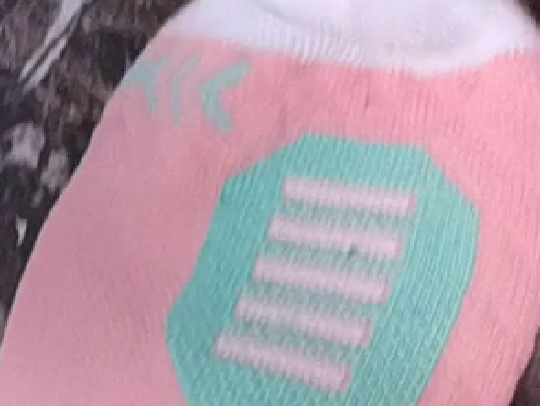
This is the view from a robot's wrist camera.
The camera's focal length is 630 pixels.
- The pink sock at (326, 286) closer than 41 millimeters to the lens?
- No.
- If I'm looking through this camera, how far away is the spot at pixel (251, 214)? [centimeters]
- 11.2 centimeters.
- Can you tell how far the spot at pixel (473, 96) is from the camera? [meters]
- 0.104 meters.
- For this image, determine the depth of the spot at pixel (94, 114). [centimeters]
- 13.9 centimeters.
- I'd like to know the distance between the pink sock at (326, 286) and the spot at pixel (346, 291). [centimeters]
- 0.4 centimeters.
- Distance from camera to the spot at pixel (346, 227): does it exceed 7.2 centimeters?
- Yes.
